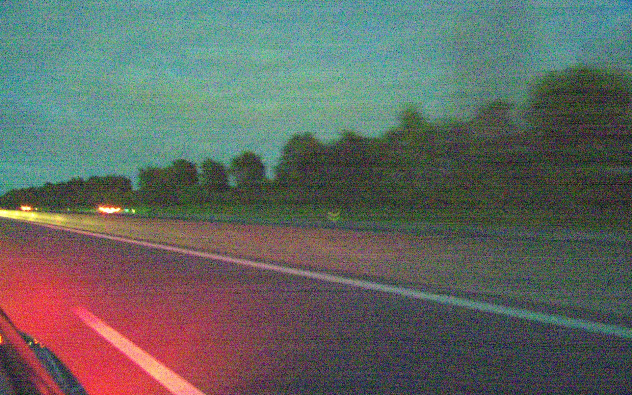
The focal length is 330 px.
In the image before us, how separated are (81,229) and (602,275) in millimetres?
22640

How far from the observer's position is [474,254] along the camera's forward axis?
5.15 meters

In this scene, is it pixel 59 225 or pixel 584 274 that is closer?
pixel 584 274

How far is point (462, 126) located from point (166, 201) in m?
57.2

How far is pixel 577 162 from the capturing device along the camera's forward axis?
22965 mm

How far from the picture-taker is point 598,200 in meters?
22.3

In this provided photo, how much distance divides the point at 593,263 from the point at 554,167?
80.5 ft

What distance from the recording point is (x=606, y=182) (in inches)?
869

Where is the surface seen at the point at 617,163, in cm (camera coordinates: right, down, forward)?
(2001, -207, 2147)

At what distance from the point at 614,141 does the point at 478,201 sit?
362 inches

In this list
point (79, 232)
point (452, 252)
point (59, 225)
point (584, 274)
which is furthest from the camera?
point (59, 225)

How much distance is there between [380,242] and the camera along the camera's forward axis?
627cm

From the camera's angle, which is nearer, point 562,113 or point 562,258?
point 562,258

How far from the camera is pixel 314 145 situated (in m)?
39.1

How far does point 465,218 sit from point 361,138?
43.3ft

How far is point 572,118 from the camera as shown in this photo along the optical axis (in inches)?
839

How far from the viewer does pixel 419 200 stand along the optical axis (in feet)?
101

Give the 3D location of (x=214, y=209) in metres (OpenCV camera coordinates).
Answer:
(-15.72, 1.99, 53.19)

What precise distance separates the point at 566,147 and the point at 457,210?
8871mm

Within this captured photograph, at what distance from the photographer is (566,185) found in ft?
75.8

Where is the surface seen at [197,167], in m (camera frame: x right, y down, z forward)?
(-19.15, -4.69, 55.57)

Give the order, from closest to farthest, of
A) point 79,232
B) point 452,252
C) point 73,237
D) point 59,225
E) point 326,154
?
point 452,252 < point 73,237 < point 79,232 < point 59,225 < point 326,154

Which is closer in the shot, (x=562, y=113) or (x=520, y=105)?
(x=520, y=105)
